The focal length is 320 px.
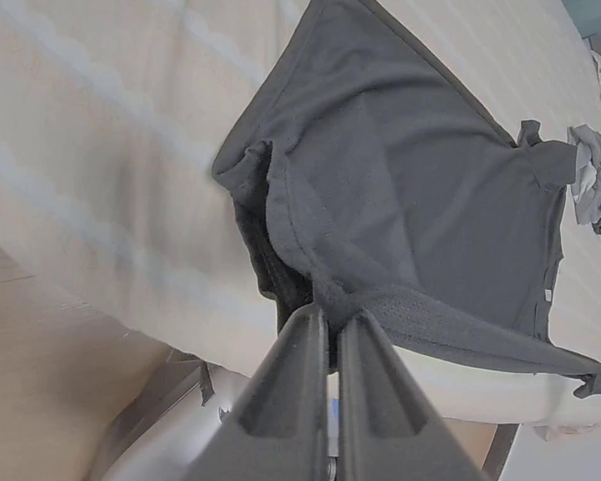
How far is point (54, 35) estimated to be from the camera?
14.8 centimetres

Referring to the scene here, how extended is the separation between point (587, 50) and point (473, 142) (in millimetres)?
1368

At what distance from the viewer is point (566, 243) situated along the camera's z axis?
1.882 ft

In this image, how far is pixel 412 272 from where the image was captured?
30.3 cm

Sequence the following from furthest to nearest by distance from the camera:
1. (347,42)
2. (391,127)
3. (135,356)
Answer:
(135,356) → (391,127) → (347,42)

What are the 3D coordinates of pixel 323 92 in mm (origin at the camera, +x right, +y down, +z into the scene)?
(18, -120, 244)

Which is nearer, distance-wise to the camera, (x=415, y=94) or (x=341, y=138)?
(x=341, y=138)

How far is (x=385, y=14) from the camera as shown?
10.93 inches

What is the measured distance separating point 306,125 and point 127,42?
14.3cm

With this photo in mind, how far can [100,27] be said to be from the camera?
0.161 meters

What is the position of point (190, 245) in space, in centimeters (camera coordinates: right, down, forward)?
(-7.1, 0.5, 21.0)

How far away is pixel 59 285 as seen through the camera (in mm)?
196

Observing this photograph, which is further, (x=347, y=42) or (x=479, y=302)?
(x=479, y=302)

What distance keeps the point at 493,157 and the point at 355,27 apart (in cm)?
26.8

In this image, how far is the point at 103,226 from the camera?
0.601 feet

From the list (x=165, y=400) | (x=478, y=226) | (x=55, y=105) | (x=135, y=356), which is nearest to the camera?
(x=55, y=105)

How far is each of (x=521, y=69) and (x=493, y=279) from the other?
1.375 ft

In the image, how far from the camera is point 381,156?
28.0cm

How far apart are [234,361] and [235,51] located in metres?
0.236

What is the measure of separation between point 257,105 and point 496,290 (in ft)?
1.254

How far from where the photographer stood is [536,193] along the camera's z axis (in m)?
0.468

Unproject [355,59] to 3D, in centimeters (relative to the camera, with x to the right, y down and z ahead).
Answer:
(4.9, -16.1, 25.8)

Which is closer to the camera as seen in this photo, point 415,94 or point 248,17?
point 248,17
